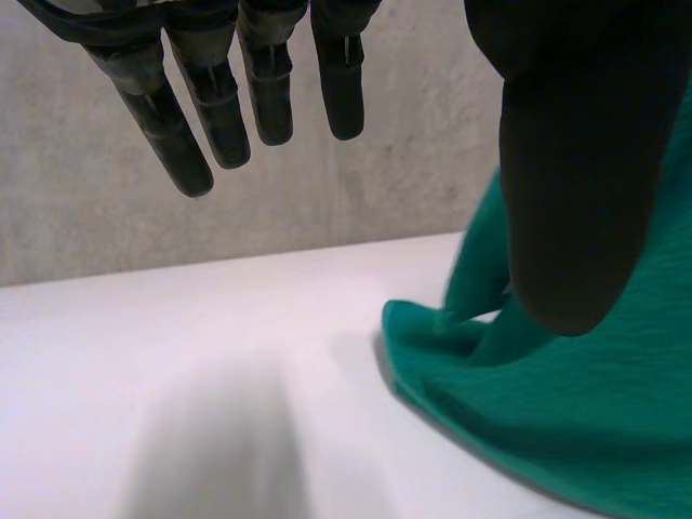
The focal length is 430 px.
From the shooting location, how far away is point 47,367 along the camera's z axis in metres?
0.369

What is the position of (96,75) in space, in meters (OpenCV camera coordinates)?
(-0.336, -0.253, 0.565)

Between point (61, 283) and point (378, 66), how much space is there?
573mm

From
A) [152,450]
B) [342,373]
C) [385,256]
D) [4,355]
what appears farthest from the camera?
[385,256]

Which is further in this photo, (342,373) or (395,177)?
(395,177)

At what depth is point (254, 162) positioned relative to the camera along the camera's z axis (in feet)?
2.124

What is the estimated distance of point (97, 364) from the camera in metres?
0.366

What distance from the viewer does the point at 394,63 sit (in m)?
0.658

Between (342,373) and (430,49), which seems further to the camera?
(430,49)

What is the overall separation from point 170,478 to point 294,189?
501 millimetres

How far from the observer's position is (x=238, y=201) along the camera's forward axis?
2.158ft

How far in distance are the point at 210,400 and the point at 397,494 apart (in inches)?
6.06

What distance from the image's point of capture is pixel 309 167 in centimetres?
67.1

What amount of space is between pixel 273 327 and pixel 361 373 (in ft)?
0.415

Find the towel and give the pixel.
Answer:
(541, 411)

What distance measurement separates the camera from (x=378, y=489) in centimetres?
21.8

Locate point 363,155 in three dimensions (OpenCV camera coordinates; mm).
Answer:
(27, -175, 687)

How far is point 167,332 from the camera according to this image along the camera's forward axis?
0.423 meters
